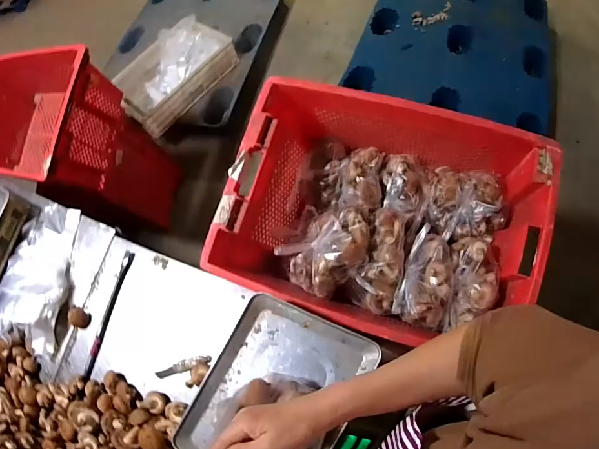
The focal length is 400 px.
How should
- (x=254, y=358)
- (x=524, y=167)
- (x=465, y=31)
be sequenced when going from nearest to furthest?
(x=254, y=358) < (x=524, y=167) < (x=465, y=31)

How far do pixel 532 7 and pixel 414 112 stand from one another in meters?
1.787

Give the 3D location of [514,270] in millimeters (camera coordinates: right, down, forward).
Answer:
(401, 98, 663)

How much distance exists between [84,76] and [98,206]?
47.8 centimetres

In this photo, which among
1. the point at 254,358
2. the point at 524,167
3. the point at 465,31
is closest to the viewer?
the point at 254,358

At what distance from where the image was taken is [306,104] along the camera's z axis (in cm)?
83.0

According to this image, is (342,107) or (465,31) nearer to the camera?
(342,107)

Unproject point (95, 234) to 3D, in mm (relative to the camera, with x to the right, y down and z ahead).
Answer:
(-497, 37, 884)

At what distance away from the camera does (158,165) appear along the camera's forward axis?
1705 mm

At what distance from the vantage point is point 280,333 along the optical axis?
0.640 metres

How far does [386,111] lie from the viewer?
776mm

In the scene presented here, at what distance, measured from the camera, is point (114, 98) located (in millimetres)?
1202

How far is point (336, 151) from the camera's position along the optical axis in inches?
36.95

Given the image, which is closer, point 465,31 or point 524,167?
point 524,167

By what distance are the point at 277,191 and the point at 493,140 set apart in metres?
0.483

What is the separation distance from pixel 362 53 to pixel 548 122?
984 mm

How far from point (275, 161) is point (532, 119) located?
4.474 feet

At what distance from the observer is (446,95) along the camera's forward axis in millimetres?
1640

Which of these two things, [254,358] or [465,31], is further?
[465,31]

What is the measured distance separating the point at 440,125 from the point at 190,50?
152.4 centimetres

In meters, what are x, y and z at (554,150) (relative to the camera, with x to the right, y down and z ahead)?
(0.481, -0.119, 0.621)

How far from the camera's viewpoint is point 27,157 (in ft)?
4.321

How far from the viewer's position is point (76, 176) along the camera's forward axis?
105.9 centimetres
